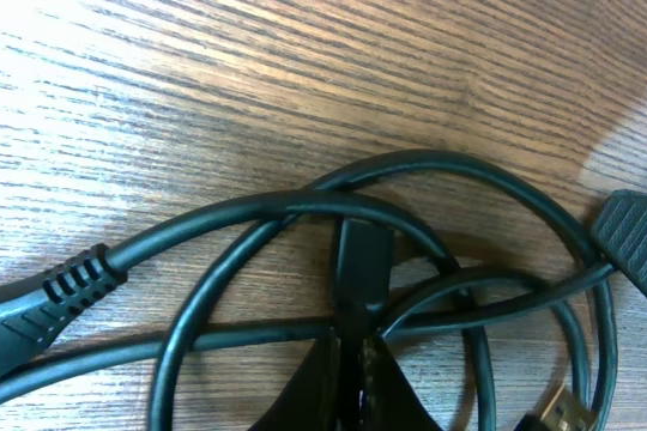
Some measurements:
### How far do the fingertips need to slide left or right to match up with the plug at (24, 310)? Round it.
It's 6 centimetres left.

